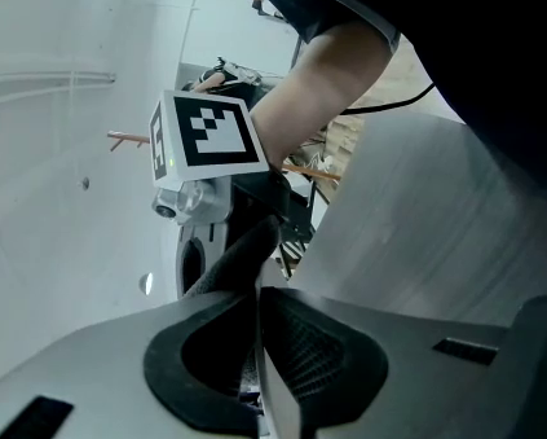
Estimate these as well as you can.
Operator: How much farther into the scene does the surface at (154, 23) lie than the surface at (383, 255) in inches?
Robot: About 68.3 inches.
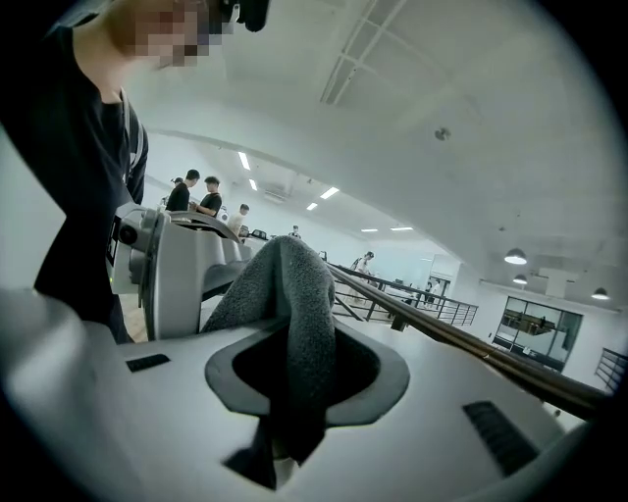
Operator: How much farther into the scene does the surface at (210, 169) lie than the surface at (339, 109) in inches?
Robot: About 97.4 inches.
